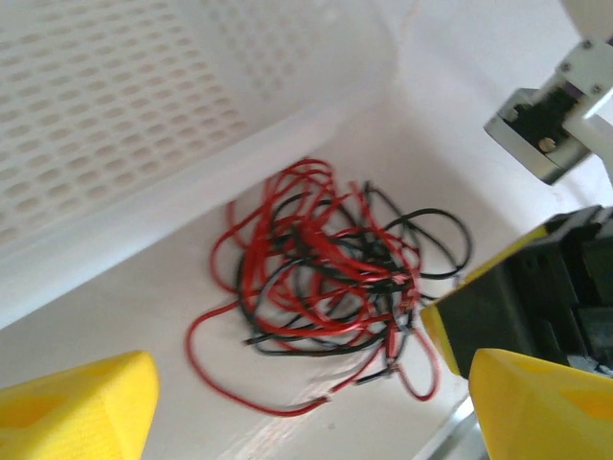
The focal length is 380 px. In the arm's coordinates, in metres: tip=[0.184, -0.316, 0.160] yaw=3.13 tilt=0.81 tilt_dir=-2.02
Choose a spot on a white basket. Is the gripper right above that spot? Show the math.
White basket: pixel (147, 109)
Where the gripper would land: (214, 350)
Offset right in the image: about -0.051 m
Offset up in the image: about 0.141 m
Image right, in the arm's axes = (cos(yaw), sin(yaw)) = (cos(3.13), sin(3.13)) = (-1.000, 0.012)
Image up, in the arm's axes = (-sin(yaw), cos(yaw)) = (-0.012, -1.000)
Move = offset right * image right + offset up * image up = -0.051 * (-1.000, 0.012) + 0.141 * (-0.012, -1.000) = (0.049, -0.142) m
Target = tip + move = (0.184, -0.316) + (0.049, -0.142) = (0.233, -0.458) m
Length of the move = sqrt(0.049^2 + (-0.142)^2) = 0.150 m
Lined up (within 0.02 m)? 0.150 >= 0.02, so no
